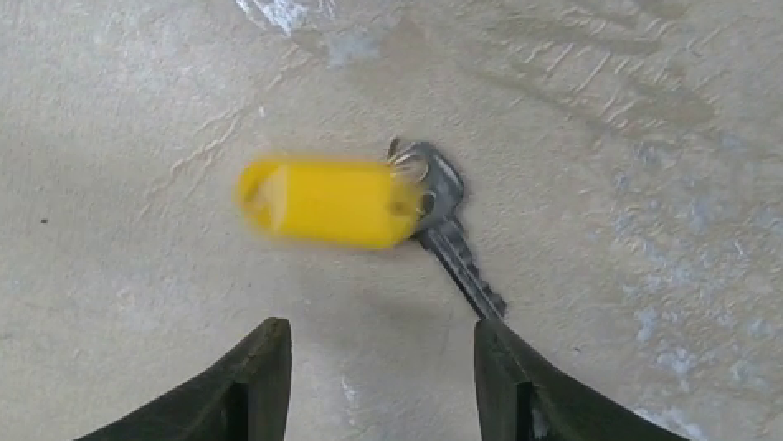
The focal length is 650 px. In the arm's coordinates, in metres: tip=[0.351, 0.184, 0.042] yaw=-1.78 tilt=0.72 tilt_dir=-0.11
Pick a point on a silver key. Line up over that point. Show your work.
Silver key: at (440, 233)
Spot straight below the gripper: (392, 301)
Gap right in the picture ≈ 0.012 m
Gap up in the picture ≈ 0.019 m
Picture right, in the arm's axes = (cos(yaw), sin(yaw)) = (cos(-1.78), sin(-1.78)) = (-0.208, -0.978)
Picture up, in the arm's axes = (-sin(yaw), cos(yaw)) = (0.978, -0.208)
Move = gap right · picture right + gap up · picture up = 0.012 · (-0.208, -0.978) + 0.019 · (0.978, -0.208) = (0.016, -0.016) m
Goal = tip + move = (0.351, 0.184) + (0.016, -0.016) = (0.367, 0.168) m
Distance to move = √(0.016² + (-0.016)²) = 0.023 m
Lined up already (within 0.02 m)? 0.023 ≥ 0.02, so no
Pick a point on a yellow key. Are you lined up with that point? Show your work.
Yellow key: at (346, 203)
Spot straight below the gripper: (392, 301)
Gap right in the picture ≈ -0.011 m
Gap up in the picture ≈ 0.028 m
Picture right, in the arm's axes = (cos(yaw), sin(yaw)) = (cos(-1.78), sin(-1.78)) = (-0.208, -0.978)
Picture up, in the arm's axes = (-sin(yaw), cos(yaw)) = (0.978, -0.208)
Move = gap right · picture right + gap up · picture up = -0.011 · (-0.208, -0.978) + 0.028 · (0.978, -0.208) = (0.030, 0.005) m
Goal = tip + move = (0.351, 0.184) + (0.030, 0.005) = (0.381, 0.189) m
Distance to move = √(0.030² + 0.005²) = 0.030 m
Lined up (within 0.02 m)? 0.030 ≥ 0.02, so no
